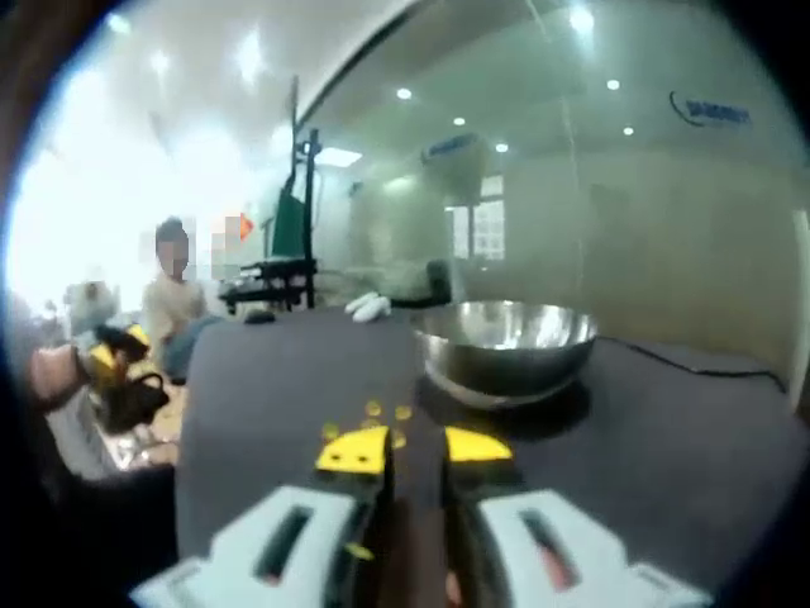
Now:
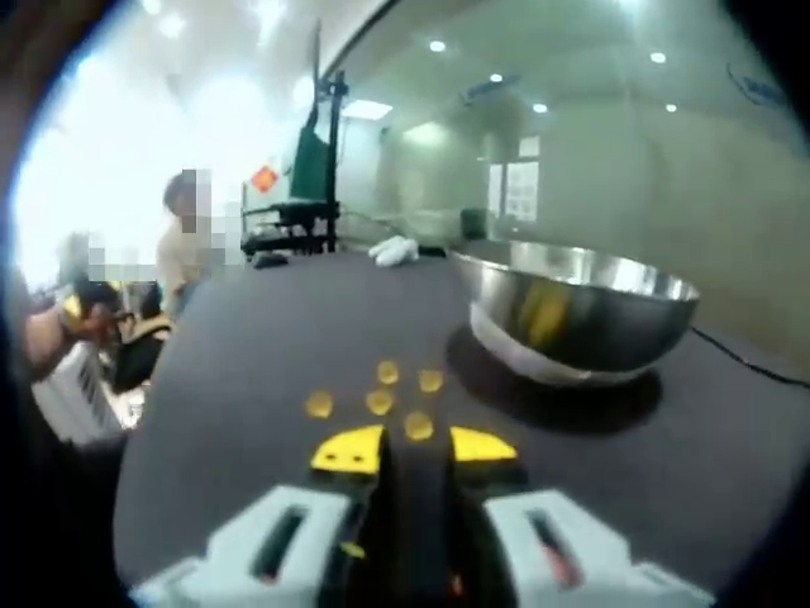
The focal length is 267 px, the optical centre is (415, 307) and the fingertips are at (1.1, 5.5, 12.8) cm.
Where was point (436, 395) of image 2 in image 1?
[408, 421]
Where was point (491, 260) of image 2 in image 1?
[435, 332]
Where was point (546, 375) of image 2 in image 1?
[486, 403]
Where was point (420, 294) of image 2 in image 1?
[393, 346]
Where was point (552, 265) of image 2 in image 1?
[488, 321]
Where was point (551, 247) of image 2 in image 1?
[488, 304]
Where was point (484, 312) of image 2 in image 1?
[435, 364]
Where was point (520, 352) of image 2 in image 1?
[465, 391]
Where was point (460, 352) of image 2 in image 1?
[424, 391]
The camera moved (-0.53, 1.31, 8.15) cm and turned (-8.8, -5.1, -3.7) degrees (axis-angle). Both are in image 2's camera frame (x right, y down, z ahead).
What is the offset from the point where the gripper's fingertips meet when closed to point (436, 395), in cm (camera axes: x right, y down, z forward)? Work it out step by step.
In image 1: (408, 421)
Lens distortion: too large to triangulate
Depth ≈ 16.6 cm
Right of the camera ≈ 1.3 cm
Down from the camera ≈ 5.7 cm
Offset = (right, down, depth) − fingertips = (1.3, 5.7, 16.6) − (1.1, 5.5, 12.8) = (0.2, 0.2, 3.8) cm
Between the fingers? no
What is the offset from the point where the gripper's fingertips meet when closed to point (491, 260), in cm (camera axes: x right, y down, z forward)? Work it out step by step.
In image 1: (435, 332)
Lens distortion: too large to triangulate
Depth ≈ 23.7 cm
Right of the camera ≈ 7.0 cm
Down from the camera ≈ -4.3 cm
Offset = (right, down, depth) − fingertips = (7.0, -4.3, 23.7) − (1.1, 5.5, 12.8) = (5.9, -9.8, 10.9) cm
Between the fingers? no
